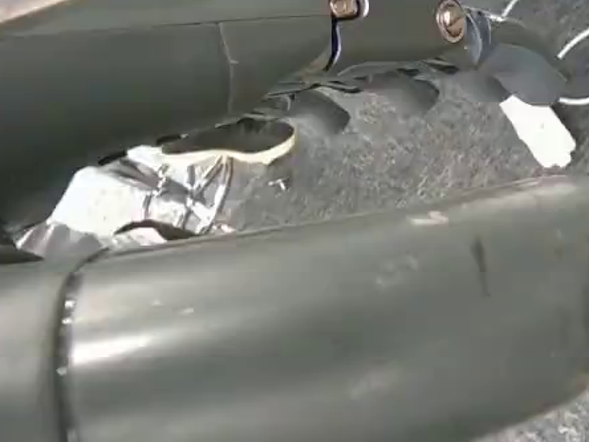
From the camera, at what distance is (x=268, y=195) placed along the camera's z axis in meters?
1.033

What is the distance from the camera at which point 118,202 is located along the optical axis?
108.5 cm

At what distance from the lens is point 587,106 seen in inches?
25.77

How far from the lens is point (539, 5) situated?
0.758 metres

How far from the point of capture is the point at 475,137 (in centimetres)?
76.1

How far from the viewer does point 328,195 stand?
36.52 inches

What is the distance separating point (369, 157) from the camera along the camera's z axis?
89.1 cm

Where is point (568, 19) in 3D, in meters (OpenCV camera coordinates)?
(0.366, -0.273, 0.714)

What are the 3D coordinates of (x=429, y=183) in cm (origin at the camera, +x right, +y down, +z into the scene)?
(19.2, -5.3, 79.1)

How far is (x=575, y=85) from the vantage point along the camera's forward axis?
675mm

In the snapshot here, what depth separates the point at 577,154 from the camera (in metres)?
0.642

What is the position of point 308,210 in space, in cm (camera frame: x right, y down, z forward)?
(2.7, -1.7, 94.6)

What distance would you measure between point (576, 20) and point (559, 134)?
0.580ft
